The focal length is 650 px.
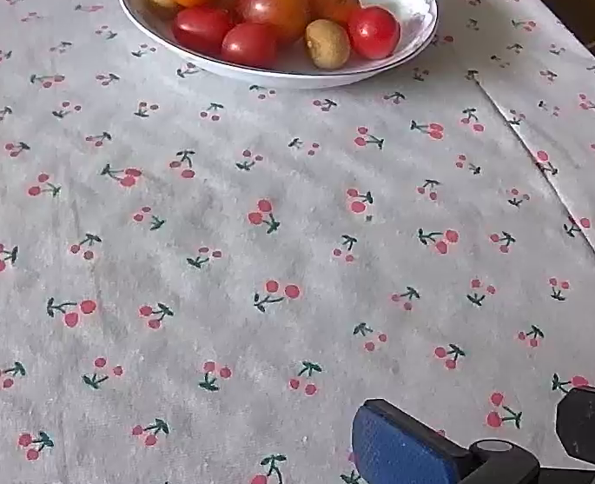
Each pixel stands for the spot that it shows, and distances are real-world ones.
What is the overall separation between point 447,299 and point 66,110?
205 millimetres

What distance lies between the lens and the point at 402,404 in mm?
235

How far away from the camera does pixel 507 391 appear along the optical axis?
242 mm

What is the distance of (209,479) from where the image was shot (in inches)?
8.12

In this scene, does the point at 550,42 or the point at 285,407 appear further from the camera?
the point at 550,42

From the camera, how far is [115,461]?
0.20 metres

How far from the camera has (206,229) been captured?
27.3 cm

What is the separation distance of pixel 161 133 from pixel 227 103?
4.0 cm

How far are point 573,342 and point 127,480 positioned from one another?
18.9cm

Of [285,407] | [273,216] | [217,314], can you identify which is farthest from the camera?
[273,216]

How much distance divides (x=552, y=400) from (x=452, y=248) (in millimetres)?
79

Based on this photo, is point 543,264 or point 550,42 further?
point 550,42

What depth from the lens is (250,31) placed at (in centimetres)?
31.3

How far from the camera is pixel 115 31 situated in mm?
358

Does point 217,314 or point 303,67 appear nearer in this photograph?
point 217,314

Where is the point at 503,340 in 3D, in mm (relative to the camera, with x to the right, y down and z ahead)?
(86, 39, 258)

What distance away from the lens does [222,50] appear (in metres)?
0.32

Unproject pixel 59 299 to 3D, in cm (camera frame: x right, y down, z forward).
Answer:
(-9.1, 2.2, 23.9)

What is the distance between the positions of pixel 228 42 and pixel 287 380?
172 millimetres

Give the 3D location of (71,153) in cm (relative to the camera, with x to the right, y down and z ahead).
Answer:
(-10.5, -4.2, 29.2)

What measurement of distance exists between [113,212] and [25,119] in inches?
3.23

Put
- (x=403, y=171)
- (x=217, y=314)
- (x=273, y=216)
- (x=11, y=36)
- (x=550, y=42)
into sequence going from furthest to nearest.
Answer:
(x=550, y=42) > (x=11, y=36) > (x=403, y=171) > (x=273, y=216) > (x=217, y=314)

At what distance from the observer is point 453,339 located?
25.5 cm
